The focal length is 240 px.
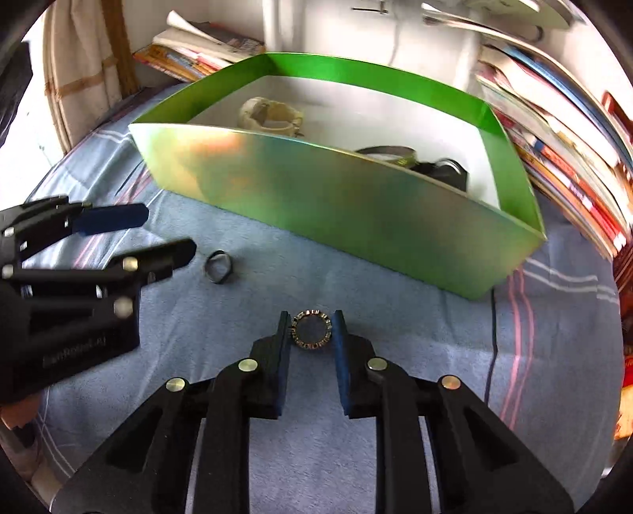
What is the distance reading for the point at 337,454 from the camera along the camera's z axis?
0.301ft

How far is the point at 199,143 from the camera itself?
11.9 centimetres

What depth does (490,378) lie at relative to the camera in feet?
0.348

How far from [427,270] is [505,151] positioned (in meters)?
0.119

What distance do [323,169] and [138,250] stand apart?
0.094 metres

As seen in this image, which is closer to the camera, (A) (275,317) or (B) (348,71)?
(A) (275,317)

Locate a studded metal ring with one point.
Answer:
(311, 330)

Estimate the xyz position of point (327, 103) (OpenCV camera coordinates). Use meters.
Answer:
(0.018, -0.188, 0.257)

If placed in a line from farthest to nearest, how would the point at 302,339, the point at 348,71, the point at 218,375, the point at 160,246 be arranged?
1. the point at 348,71
2. the point at 302,339
3. the point at 160,246
4. the point at 218,375

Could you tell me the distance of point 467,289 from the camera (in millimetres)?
129

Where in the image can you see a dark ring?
(217, 266)

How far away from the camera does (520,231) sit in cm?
7.9

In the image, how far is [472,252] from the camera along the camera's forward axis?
10.4cm

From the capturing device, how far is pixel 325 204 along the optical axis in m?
0.123

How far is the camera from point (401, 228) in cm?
11.4

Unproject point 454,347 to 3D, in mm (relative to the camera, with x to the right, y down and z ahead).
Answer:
(84, 54, 120)

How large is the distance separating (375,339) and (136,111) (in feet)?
1.781

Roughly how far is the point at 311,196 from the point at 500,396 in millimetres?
168

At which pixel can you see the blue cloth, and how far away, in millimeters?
(276, 454), 91 millimeters

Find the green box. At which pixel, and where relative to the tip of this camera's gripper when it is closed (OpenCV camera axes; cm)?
(356, 197), offset (1.9, -6.4, -1.8)

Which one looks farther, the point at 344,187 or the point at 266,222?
the point at 266,222
